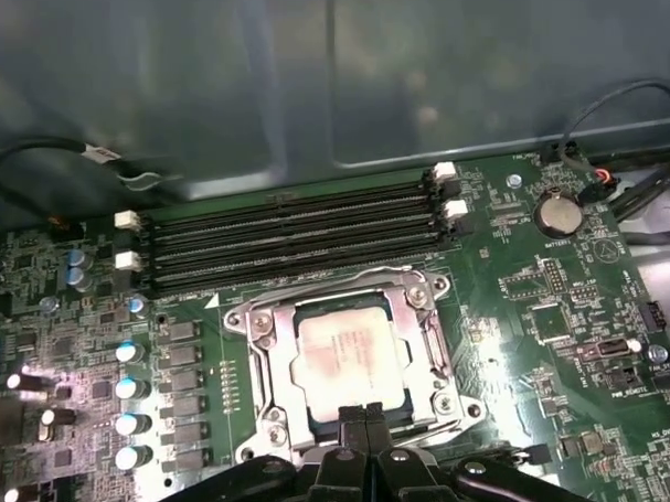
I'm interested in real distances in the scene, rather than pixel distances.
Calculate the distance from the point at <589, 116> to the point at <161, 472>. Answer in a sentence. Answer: The distance is about 25cm.
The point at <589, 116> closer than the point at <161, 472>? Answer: no
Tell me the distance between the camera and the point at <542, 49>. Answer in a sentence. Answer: The camera is 16cm from the point at <542, 49>.
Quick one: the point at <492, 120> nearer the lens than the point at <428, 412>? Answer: no
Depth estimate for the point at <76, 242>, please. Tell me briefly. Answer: Somewhere near 21cm.
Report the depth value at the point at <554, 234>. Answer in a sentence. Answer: The point at <554, 234> sits about 21cm away.
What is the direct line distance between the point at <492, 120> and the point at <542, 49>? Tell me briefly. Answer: Best guess: 4cm.
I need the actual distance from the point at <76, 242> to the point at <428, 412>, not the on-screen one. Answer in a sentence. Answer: It's about 18cm.
